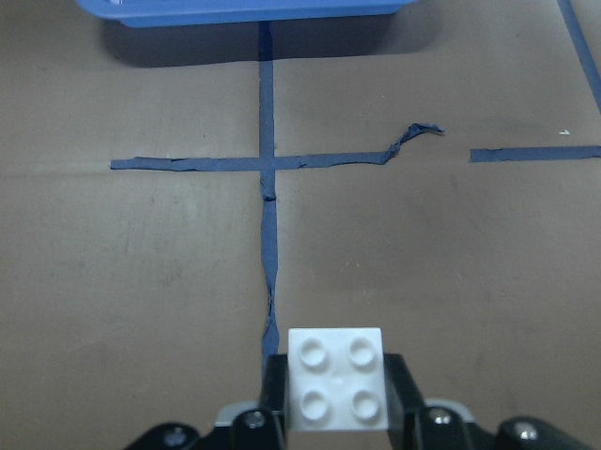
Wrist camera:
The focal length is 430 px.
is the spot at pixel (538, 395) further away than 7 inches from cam Yes.
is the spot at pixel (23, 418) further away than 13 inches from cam No.
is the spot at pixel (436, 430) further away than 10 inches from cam No.
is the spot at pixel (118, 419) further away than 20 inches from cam No.
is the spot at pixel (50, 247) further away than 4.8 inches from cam Yes.
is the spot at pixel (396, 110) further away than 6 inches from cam Yes.
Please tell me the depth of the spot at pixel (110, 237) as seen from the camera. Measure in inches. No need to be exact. 10 inches.
